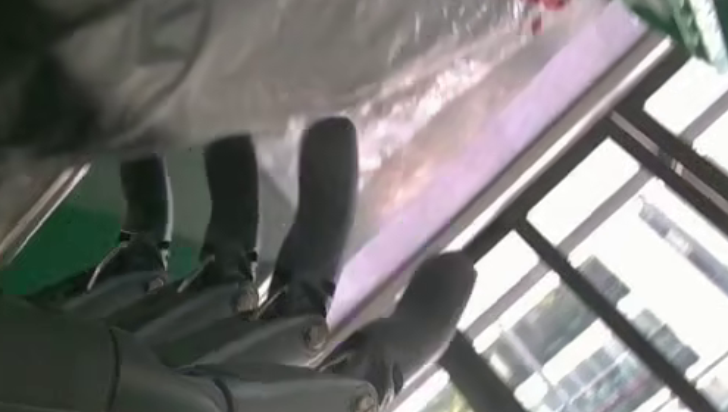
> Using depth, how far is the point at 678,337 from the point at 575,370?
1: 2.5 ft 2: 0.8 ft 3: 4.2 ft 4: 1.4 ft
4
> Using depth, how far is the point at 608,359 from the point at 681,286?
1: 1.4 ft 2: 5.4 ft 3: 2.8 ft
1
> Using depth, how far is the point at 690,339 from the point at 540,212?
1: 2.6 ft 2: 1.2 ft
1
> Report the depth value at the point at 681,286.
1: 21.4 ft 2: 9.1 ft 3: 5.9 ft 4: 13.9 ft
2
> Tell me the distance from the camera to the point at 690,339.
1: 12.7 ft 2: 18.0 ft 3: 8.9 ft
3
